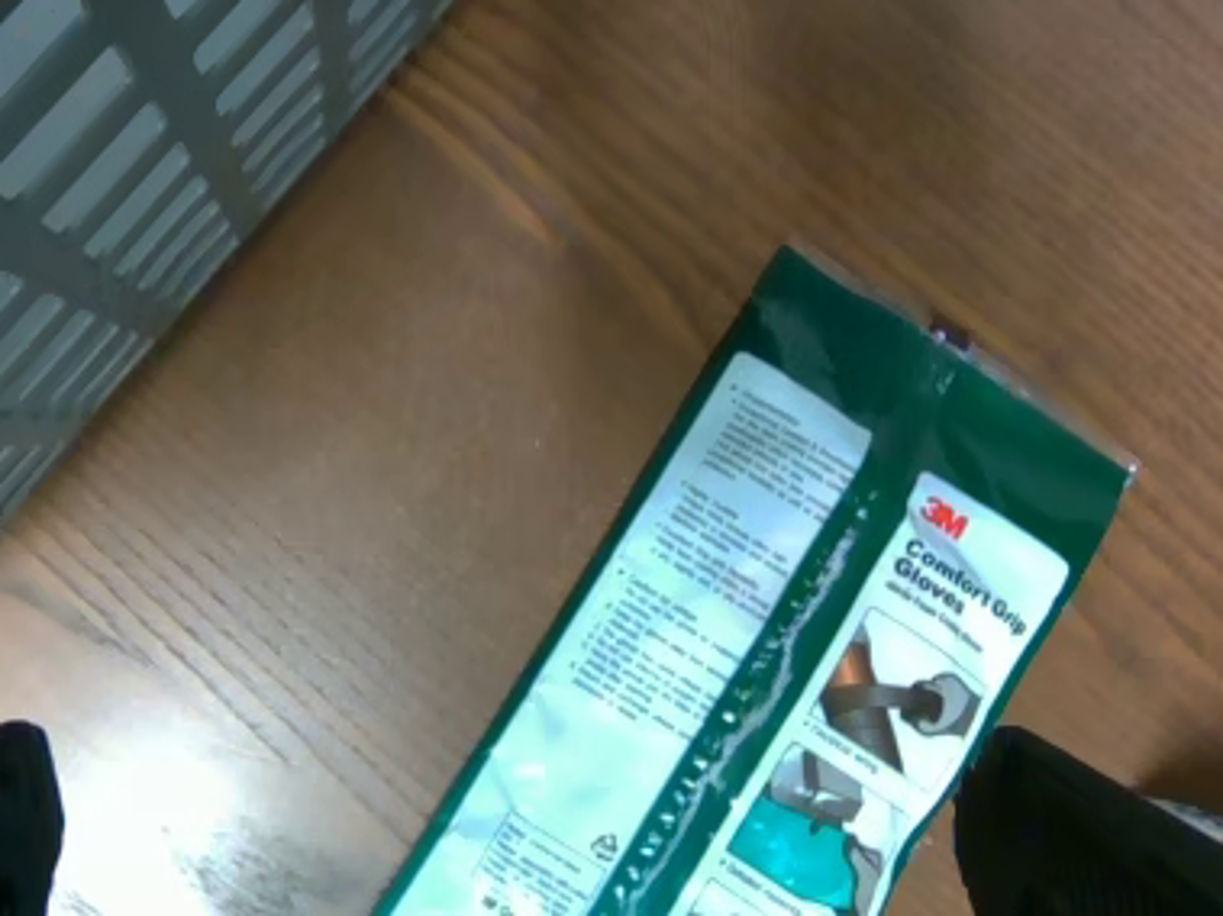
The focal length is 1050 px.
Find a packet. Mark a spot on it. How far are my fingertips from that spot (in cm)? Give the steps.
Where the fingertips would meet: pixel (491, 786), depth ≈ 9.5 cm
Packet: pixel (834, 572), depth ≈ 32.8 cm
Ahead = object depth − fingertip depth = 32.8 − 9.5 = 23.3 cm
Right of the fingertips ≈ 10.5 cm
Down from the fingertips ≈ 1.5 cm
Distance = √(ahead² + right² + down²) = √(23.3² + 10.5² + 1.5²) = 25.6 cm
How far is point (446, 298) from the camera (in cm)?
34.2
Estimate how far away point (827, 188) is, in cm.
35.3
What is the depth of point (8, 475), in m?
0.262
